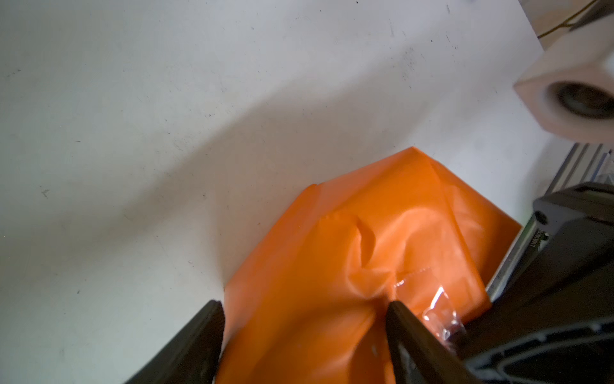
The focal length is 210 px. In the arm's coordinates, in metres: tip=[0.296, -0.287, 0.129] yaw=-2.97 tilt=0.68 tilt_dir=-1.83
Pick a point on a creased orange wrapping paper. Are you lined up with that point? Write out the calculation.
Creased orange wrapping paper: pixel (395, 220)
Going straight down, the gripper lands at: (306, 312)
Offset right in the image ≈ 0.037 m
Offset up in the image ≈ 0.038 m
Image right, in the arm's axes = (cos(yaw), sin(yaw)) = (cos(-2.97), sin(-2.97)) = (-0.985, -0.171)
Image up, in the arm's axes = (-sin(yaw), cos(yaw)) = (0.171, -0.985)
Move = offset right × image right + offset up × image up = 0.037 × (-0.985, -0.171) + 0.038 × (0.171, -0.985) = (-0.030, -0.044) m
Goal = tip + move = (0.296, -0.287) + (-0.030, -0.044) = (0.266, -0.331) m
Distance to move = √((-0.030)² + (-0.044)²) = 0.053 m
Lined up (within 0.02 m)? 0.053 ≥ 0.02, so no
